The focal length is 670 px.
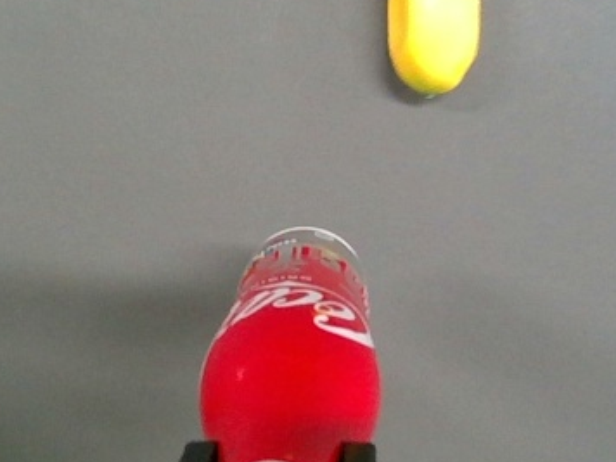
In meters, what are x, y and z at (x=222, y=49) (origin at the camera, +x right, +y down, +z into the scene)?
(-0.049, -0.103, 0.382)

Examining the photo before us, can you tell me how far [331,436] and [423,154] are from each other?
0.880 ft

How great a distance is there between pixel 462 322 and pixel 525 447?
0.326 ft

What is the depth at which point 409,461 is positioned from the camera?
1.437ft

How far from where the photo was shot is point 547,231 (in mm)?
403

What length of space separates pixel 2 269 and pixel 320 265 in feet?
0.875

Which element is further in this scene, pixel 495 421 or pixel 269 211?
pixel 495 421

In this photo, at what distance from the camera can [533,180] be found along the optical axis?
397 millimetres

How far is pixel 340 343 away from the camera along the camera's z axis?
0.176 meters

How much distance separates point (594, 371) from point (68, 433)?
13.59 inches

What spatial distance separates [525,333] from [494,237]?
6.6cm

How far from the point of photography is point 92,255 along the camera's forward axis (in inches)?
16.09

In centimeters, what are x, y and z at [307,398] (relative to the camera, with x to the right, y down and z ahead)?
(0.0, 3.9, 15.5)

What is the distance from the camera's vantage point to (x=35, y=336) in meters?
0.421

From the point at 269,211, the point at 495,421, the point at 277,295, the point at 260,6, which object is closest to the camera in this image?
the point at 277,295

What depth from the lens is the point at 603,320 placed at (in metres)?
0.416

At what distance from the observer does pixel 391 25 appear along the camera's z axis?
36.1 cm

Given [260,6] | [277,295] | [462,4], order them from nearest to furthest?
[277,295] < [462,4] < [260,6]

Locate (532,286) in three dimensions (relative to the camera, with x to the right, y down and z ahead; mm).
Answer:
(139, 34, 411)

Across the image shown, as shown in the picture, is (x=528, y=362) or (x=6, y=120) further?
(x=528, y=362)

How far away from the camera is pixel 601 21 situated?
1.237ft

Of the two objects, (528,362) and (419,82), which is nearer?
(419,82)
